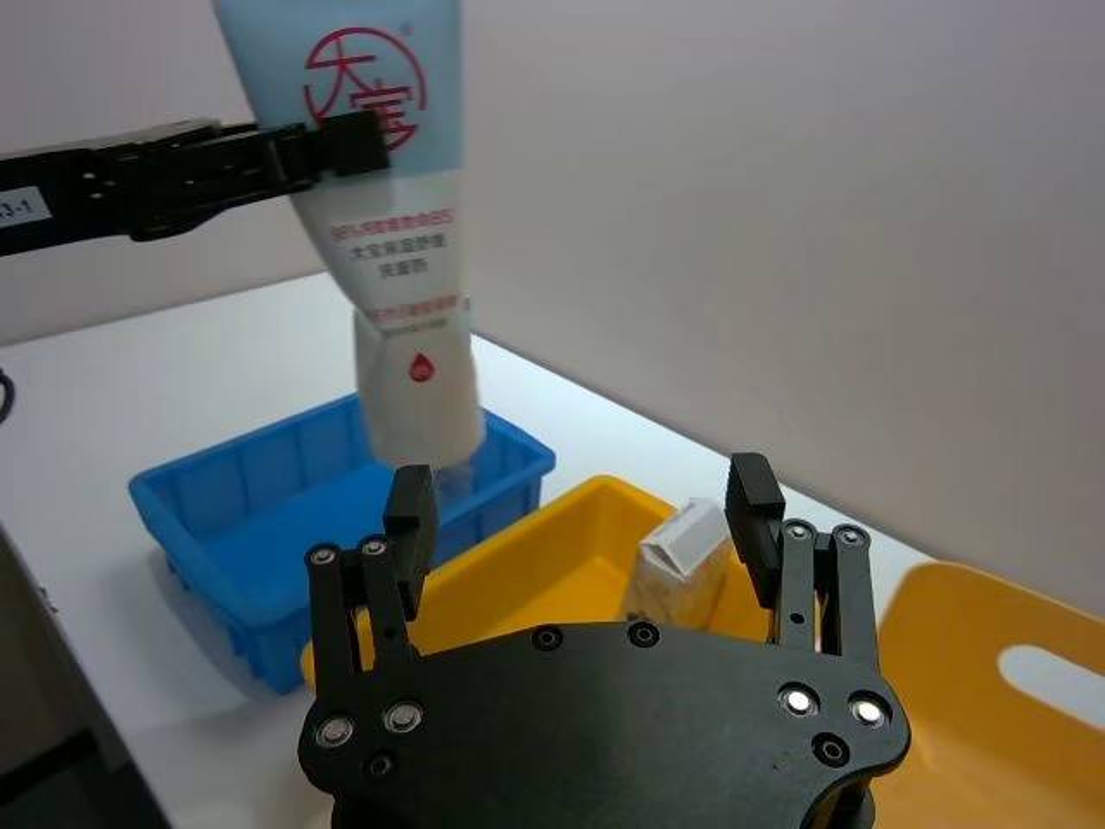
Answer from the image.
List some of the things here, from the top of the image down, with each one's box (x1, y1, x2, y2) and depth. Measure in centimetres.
1. blue plastic basket: [129, 396, 554, 693], 51.7 cm
2. yellow plastic bin: [411, 477, 768, 653], 49.2 cm
3. clear plastic package: [623, 499, 734, 629], 35.9 cm
4. yellow plastic bin: [872, 565, 1105, 829], 38.5 cm

